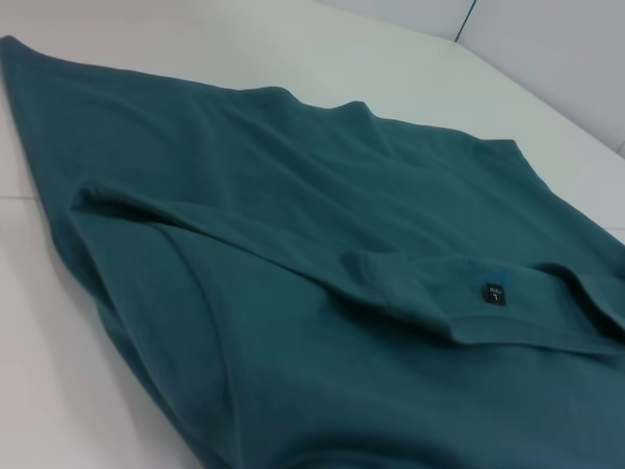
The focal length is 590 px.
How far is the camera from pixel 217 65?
561 mm

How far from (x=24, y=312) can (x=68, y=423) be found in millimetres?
58

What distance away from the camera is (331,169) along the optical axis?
464 millimetres

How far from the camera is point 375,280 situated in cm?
34.6

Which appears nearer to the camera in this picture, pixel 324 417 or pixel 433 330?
pixel 324 417

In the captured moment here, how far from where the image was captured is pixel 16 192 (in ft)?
1.00

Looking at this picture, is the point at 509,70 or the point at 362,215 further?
the point at 509,70

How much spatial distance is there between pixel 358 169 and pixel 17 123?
24.9 cm

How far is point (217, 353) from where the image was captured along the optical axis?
229 mm

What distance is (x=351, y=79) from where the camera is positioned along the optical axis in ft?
2.25

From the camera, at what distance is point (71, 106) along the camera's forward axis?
15.36 inches

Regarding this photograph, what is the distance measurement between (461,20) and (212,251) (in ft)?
3.26

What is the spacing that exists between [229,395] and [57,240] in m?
0.12

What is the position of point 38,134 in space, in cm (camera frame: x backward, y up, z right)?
(-35.1, 6.1, -15.6)

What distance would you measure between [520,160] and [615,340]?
276 mm

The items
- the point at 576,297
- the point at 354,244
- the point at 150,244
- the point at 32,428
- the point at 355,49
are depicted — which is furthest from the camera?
the point at 355,49

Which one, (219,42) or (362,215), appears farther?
(219,42)

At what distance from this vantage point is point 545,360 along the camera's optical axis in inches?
13.30

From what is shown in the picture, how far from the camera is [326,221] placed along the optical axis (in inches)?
15.33

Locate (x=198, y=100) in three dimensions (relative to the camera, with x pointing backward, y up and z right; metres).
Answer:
(-0.461, 0.107, -0.083)

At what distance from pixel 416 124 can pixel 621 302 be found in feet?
0.89

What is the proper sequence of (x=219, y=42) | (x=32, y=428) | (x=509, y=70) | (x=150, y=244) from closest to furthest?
(x=32, y=428)
(x=150, y=244)
(x=219, y=42)
(x=509, y=70)

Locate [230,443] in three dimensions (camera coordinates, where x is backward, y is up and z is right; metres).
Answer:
(-0.213, -0.073, -0.027)
